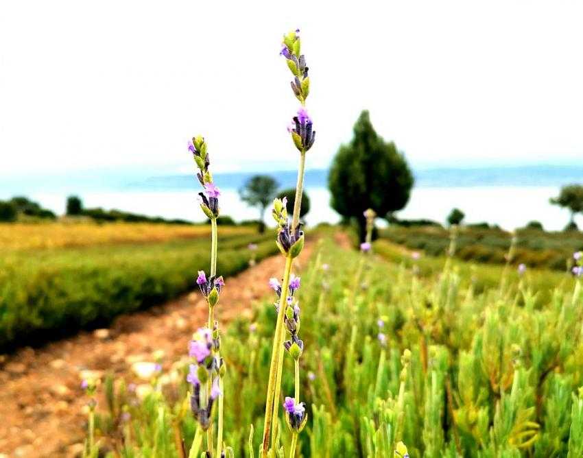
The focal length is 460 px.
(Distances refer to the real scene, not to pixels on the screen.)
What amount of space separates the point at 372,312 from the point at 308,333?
0.54 meters

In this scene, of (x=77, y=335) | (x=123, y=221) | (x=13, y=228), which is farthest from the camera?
(x=123, y=221)

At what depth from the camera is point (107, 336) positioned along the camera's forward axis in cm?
644

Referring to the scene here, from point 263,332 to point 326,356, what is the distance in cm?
115

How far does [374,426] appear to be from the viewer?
123 centimetres

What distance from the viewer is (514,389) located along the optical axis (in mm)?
1277

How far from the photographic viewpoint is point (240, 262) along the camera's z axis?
44.8 feet

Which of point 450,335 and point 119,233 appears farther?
point 119,233

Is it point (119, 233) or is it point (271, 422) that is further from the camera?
point (119, 233)

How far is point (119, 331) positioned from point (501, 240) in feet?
65.8

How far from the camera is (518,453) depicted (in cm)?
115

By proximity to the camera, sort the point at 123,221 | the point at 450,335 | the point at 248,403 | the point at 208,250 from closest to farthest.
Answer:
the point at 248,403, the point at 450,335, the point at 208,250, the point at 123,221

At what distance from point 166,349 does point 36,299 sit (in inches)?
73.5

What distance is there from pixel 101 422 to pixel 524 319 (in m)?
2.26

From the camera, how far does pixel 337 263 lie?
33.3ft

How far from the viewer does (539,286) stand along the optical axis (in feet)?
24.1

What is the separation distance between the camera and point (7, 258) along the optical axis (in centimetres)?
757

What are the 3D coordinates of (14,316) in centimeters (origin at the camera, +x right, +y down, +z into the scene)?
(-330, 104, 544)

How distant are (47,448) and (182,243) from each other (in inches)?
782

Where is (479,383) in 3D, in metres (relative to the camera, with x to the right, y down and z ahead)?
(0.73, 0.61, 1.79)

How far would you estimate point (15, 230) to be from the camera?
22453mm

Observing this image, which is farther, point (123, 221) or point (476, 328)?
point (123, 221)

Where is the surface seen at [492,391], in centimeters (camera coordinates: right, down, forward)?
(78, 63, 177)
